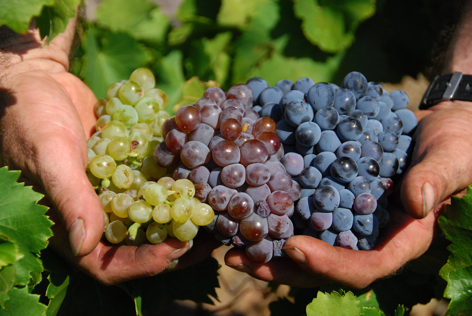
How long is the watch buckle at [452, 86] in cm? close to 2.7 centimeters
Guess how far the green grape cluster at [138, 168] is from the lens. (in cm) That's 32.7 centimeters.
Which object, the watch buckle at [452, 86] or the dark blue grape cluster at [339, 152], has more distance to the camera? Looks like the watch buckle.
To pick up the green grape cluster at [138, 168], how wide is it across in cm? I'd estimate 6.7 centimeters.
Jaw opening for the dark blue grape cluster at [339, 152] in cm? 11.7 centimeters wide.
